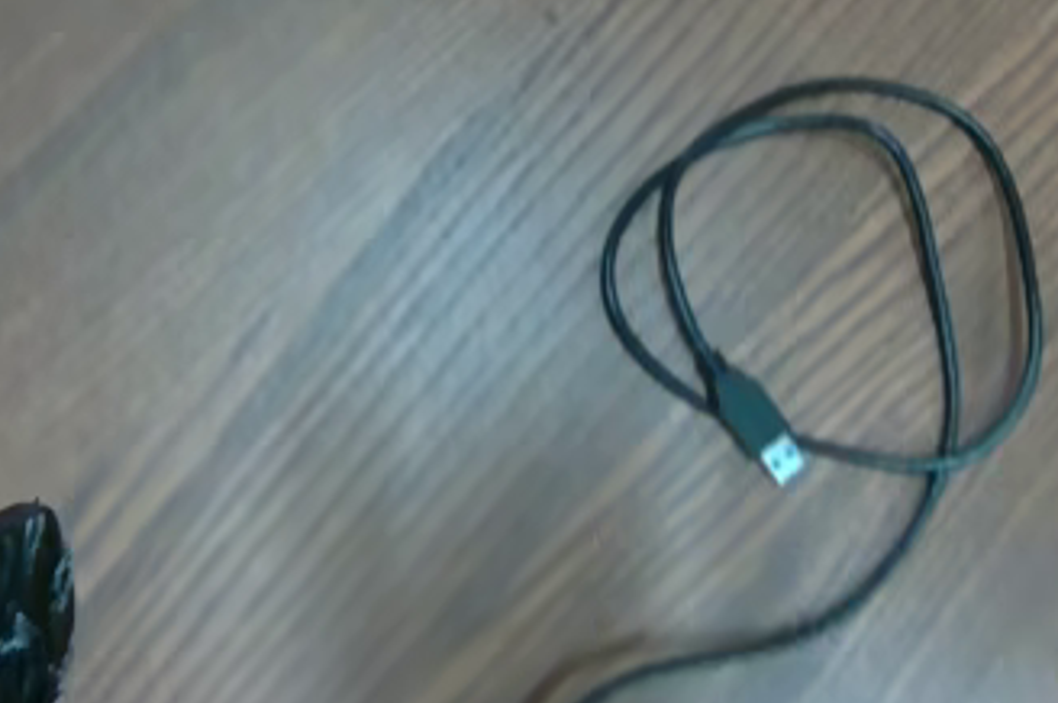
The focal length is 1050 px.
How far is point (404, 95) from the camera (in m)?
0.37
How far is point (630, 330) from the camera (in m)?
0.35
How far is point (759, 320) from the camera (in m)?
0.36
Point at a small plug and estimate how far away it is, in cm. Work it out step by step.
Location: (753, 414)
Edge pixels: (716, 368), (793, 476)
Size in the image = √((793 − 716)² + (476 − 368)²) = 133 px
Physical size ≈ 4.3 cm
Distance = focal length × physical size ÷ size in the image = 1050 × 4.3 ÷ 133 = 33.9 cm
